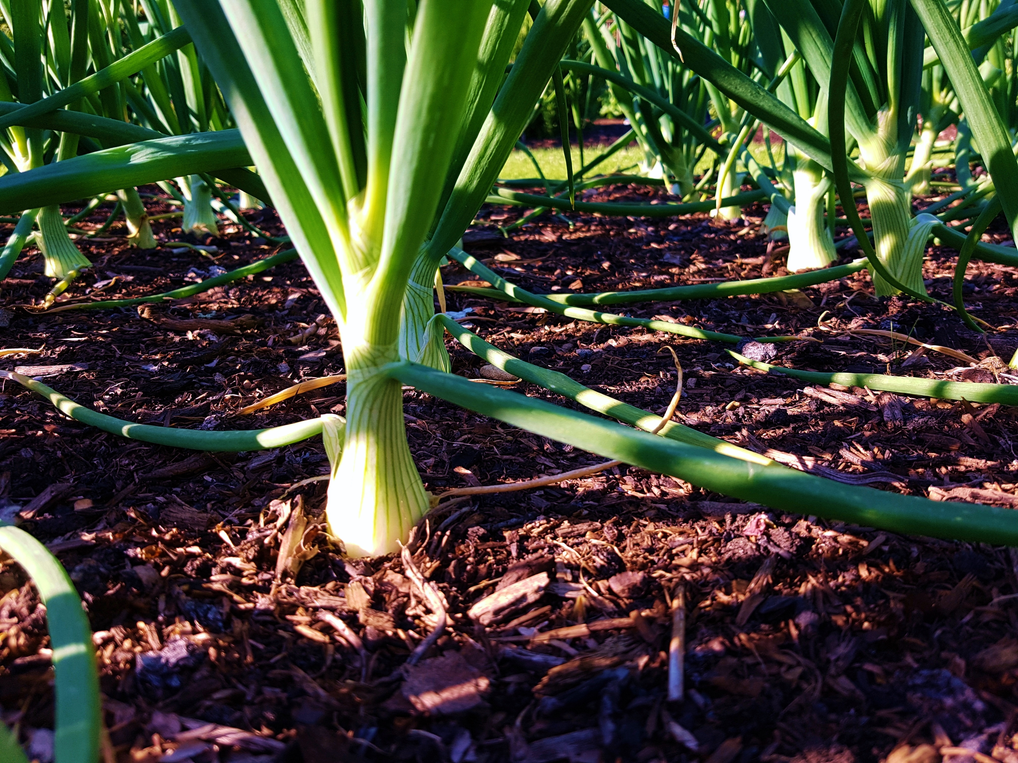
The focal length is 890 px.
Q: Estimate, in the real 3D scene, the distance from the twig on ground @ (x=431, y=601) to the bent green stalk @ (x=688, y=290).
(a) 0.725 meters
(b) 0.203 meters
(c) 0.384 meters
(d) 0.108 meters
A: c
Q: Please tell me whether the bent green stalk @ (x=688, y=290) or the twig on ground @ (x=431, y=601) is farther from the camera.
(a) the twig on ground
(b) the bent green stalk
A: b
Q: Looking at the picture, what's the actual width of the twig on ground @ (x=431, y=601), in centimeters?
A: 0.8 centimeters.
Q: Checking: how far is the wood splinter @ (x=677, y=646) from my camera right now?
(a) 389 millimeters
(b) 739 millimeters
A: a
